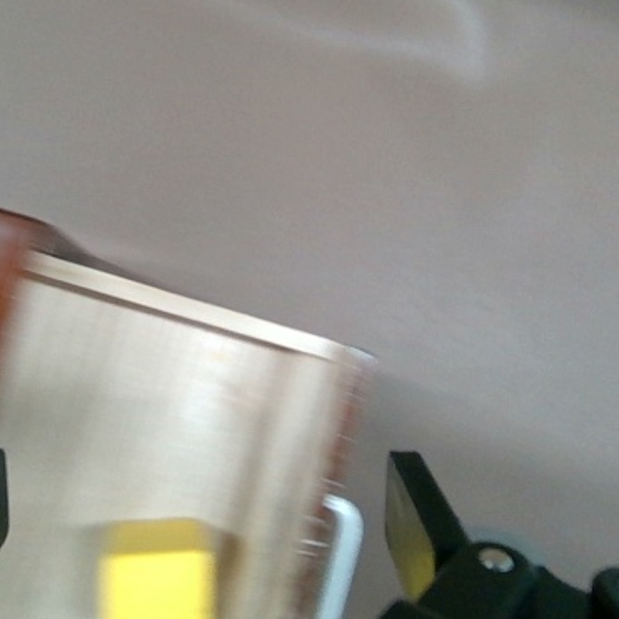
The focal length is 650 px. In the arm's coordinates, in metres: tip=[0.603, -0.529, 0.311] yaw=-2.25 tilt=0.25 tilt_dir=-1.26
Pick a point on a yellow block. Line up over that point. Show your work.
Yellow block: pixel (157, 578)
Going straight down, the gripper lands at: (170, 396)
Error right in the image ≈ -0.008 m
Error up in the image ≈ -0.084 m
Image right, in the arm's axes = (cos(yaw), sin(yaw)) = (cos(-2.25), sin(-2.25)) = (-0.628, -0.778)
Image up, in the arm's axes = (-sin(yaw), cos(yaw)) = (0.778, -0.628)
Move = error right × image right + error up × image up = -0.008 × (-0.628, -0.778) + (-0.084) × (0.778, -0.628) = (-0.060, 0.059) m
Target = tip + move = (0.603, -0.529) + (-0.060, 0.059) = (0.543, -0.470) m
Distance to move = √((-0.060)² + 0.059²) = 0.084 m
Lined up to begin with (within 0.02 m)? 0.084 ≥ 0.02, so no
